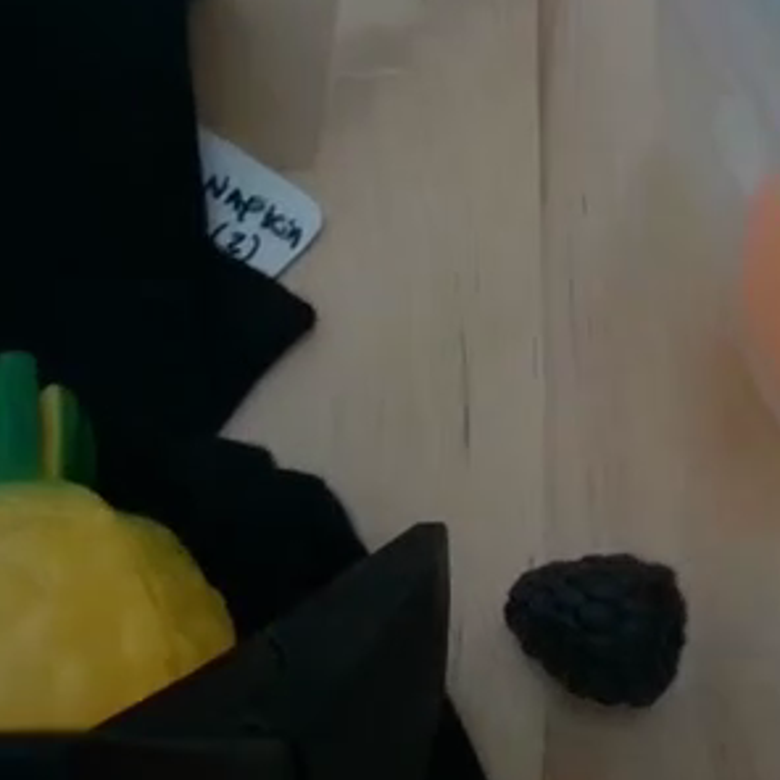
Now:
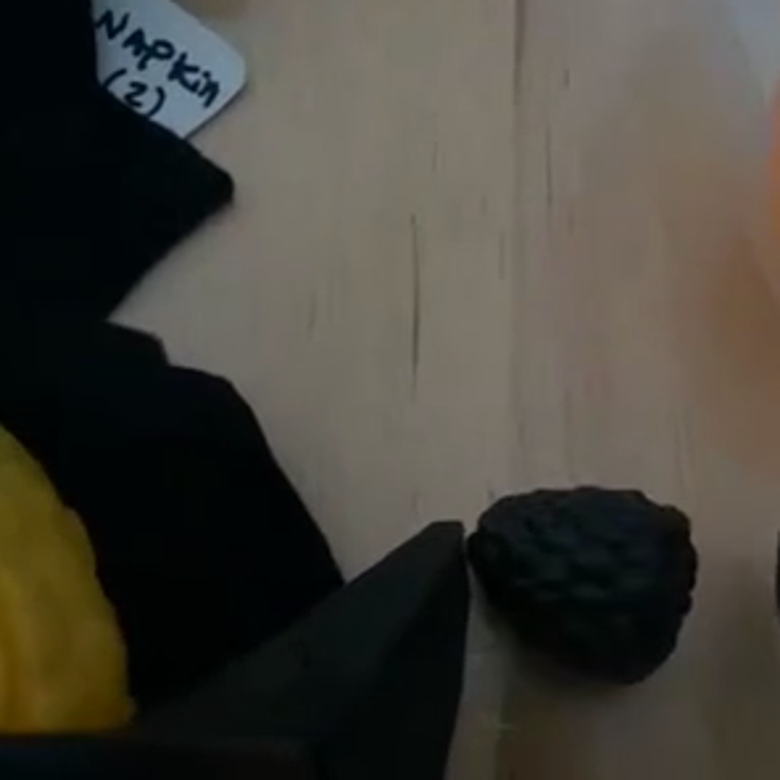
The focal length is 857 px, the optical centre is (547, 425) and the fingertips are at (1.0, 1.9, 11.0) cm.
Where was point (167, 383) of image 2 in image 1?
[274, 484]
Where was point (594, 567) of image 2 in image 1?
[596, 619]
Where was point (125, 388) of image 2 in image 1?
[241, 490]
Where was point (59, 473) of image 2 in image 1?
[202, 560]
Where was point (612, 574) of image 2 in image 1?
[611, 623]
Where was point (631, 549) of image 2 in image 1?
[624, 602]
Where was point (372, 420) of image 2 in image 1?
[435, 504]
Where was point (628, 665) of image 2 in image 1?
[635, 693]
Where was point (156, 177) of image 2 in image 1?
[255, 313]
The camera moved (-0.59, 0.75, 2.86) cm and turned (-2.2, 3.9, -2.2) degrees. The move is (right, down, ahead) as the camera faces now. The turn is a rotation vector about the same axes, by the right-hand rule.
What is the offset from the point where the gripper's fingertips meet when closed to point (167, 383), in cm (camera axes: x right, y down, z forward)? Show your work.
In image 1: (274, 484)
Lens distortion: small
Without the rotation = (274, 484) rotated by (2.2, -3.9, 2.2) degrees = (207, 440)
Parallax in y = 440 − 383 = 57 px
Pixels from centre = 440 − 425 = 15 px
Depth = (focal length × move down − pixels from centre × move ahead) / parallax = (857 × 0.75 − 15 × 2.86) / 57 = (642.75 − 42.9) / 57 = 599.85 / 57 = 10.5 cm
Right of the camera = (x − centre x) × depth / focal length = (167 − 547) × 10.5 / 857 = -4.7 cm
Down from the camera = (y − centre y) × depth / focal length = (383 − 425) × 10.5 / 857 = -0.5 cm
Offset = (right, down, depth) − fingertips = (-4.7, -0.5, 10.5) − (1.0, 1.9, 11.0) = (-5.7, -2.4, -0.5) cm
Is that point where the fingertips would close? no
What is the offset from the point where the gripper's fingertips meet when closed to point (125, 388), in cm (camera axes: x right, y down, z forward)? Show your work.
In image 1: (241, 490)
Lens distortion: small
Without the rotation = (241, 490) rotated by (2.2, -3.9, 2.2) degrees = (172, 445)
Parallax in y = 445 − 388 = 57 px
Pixels from centre = 445 − 425 = 20 px
Depth = (focal length × move down − pixels from centre × move ahead) / parallax = (857 × 0.75 − 20 × 2.86) / 57 = (642.75 − 57.2) / 57 = 585.55 / 57 = 10.3 cm
Right of the camera = (x − centre x) × depth / focal length = (125 − 547) × 10.3 / 857 = -5.1 cm
Down from the camera = (y − centre y) × depth / focal length = (388 − 425) × 10.3 / 857 = -0.4 cm
Offset = (right, down, depth) − fingertips = (-5.1, -0.4, 10.3) − (1.0, 1.9, 11.0) = (-6.1, -2.3, -0.7) cm
Is that point where the fingertips would close? no
